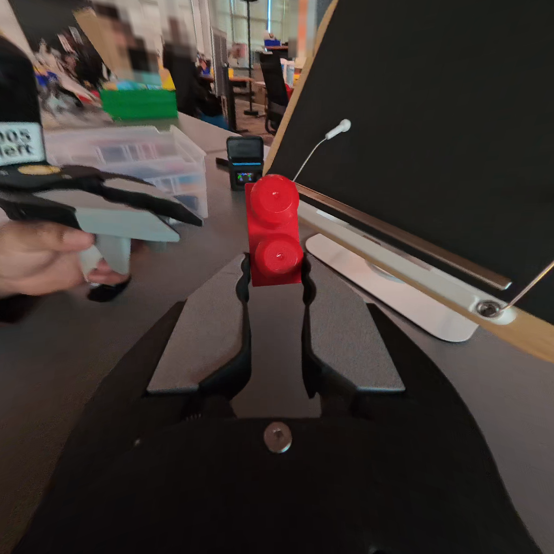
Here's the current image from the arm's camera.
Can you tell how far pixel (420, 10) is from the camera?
7.5 in.
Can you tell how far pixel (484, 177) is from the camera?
6.4 in.
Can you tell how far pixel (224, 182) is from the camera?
20.5 in.
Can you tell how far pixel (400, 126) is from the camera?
7.7 in.
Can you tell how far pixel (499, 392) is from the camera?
7.9 in.
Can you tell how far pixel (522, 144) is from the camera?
6.0 in.
